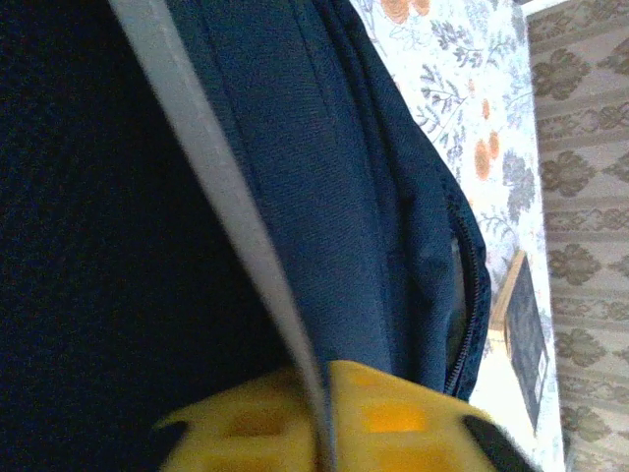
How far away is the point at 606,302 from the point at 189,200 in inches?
26.93

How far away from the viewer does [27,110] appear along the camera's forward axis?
0.063 meters

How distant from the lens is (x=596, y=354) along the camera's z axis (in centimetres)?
59.8

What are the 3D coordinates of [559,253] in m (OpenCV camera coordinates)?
(0.379, 0.026, 0.595)

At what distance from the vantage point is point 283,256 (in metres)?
0.086

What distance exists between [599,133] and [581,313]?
0.274 meters

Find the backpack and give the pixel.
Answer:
(324, 177)

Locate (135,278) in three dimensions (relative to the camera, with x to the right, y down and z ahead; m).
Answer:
(-0.035, 0.008, 0.073)

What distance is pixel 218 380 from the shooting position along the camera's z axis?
3.13 inches

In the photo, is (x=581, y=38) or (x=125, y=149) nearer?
(x=125, y=149)

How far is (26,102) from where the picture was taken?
0.063m

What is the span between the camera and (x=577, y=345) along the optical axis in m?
0.613

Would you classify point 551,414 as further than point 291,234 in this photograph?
Yes

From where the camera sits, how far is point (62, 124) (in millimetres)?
66

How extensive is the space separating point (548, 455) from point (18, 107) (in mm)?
703

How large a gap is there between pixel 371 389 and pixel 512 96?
18.58 inches

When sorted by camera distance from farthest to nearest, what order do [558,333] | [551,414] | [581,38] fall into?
[558,333] → [551,414] → [581,38]

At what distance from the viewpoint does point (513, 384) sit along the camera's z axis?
399 mm
